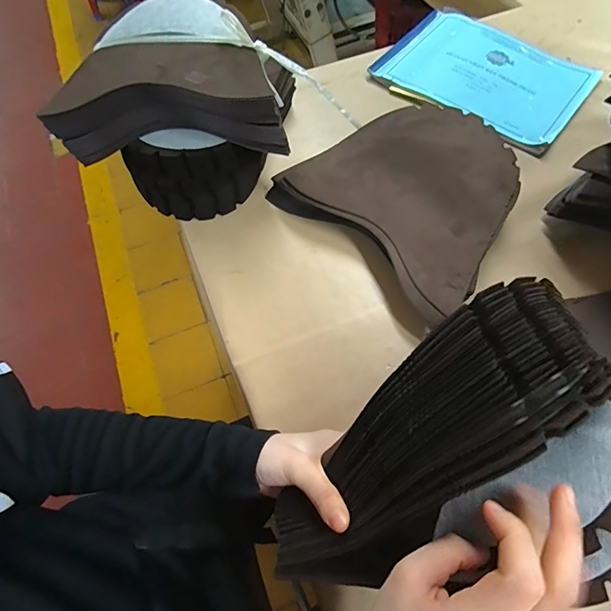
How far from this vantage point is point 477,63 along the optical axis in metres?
0.628

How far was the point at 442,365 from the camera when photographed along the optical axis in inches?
10.25

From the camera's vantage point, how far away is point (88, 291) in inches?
54.91

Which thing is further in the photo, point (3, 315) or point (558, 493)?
point (3, 315)

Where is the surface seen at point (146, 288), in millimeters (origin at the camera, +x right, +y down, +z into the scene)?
(-527, -58, 1341)

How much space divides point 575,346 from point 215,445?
27.8cm

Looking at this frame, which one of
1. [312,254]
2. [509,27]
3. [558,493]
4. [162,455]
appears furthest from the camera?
[509,27]

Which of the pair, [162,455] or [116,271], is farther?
[116,271]

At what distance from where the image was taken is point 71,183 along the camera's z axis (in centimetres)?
155.1

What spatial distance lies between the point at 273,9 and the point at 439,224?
173.4cm

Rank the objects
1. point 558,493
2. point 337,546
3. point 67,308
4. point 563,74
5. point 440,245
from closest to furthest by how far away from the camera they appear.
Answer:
point 558,493 → point 337,546 → point 440,245 → point 563,74 → point 67,308

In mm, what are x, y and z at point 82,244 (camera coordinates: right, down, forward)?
(-809, -222, 1474)

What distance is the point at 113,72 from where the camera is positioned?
0.446m

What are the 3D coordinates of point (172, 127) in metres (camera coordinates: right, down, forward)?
(-0.160, -0.215, 0.490)

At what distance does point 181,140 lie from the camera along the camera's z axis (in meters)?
0.487

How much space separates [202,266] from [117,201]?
1.153m

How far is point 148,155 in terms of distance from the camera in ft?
1.559

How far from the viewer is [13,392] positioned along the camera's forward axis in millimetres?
370

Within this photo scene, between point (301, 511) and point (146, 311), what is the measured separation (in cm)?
112.5

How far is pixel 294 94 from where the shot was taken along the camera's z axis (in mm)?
627

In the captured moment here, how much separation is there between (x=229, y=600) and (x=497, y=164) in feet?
2.198

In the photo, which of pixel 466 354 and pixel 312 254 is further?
pixel 312 254

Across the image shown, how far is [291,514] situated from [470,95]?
0.614m
